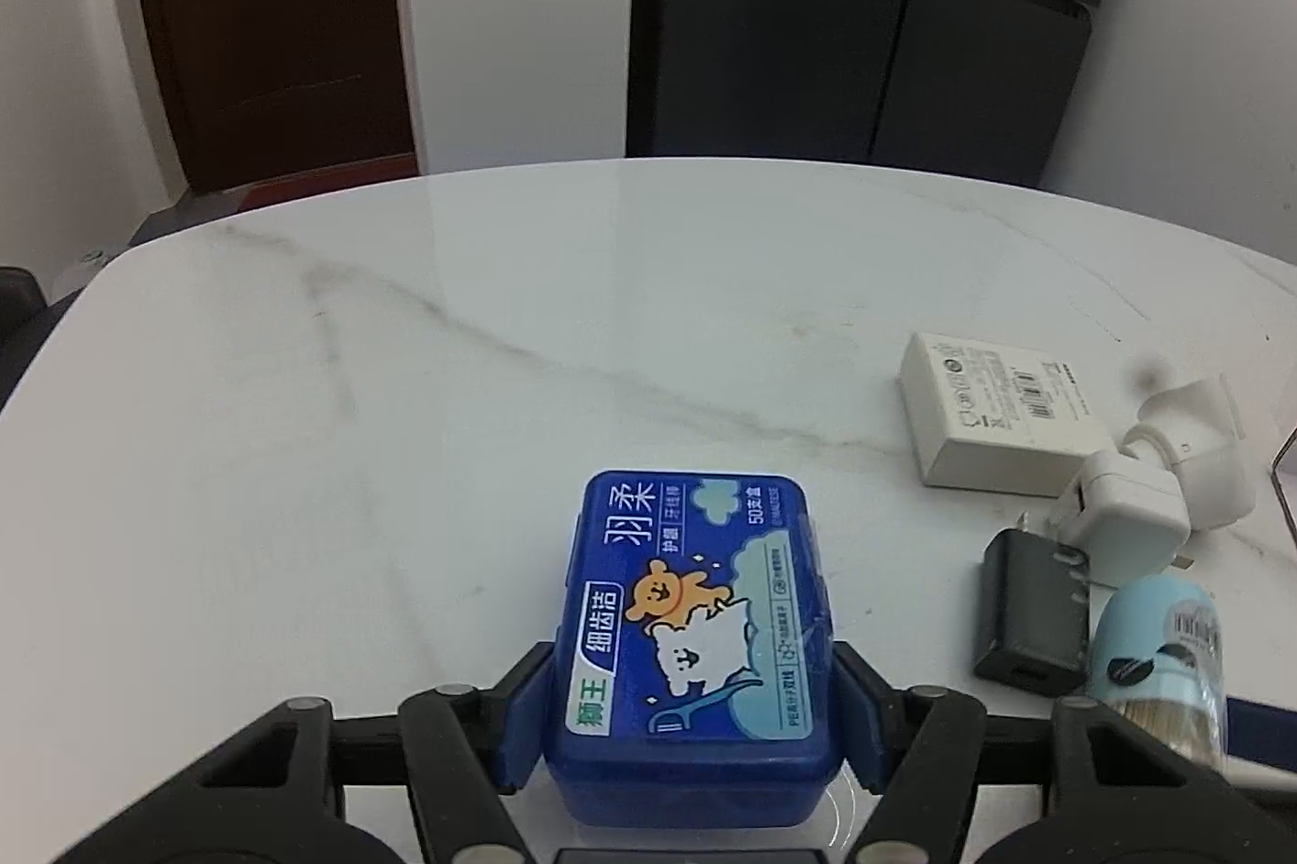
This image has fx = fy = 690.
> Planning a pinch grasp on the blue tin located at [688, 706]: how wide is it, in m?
approximately 0.055 metres
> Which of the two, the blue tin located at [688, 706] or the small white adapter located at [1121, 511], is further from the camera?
the small white adapter
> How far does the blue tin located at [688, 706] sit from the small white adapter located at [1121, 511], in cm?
approximately 15.4 centimetres
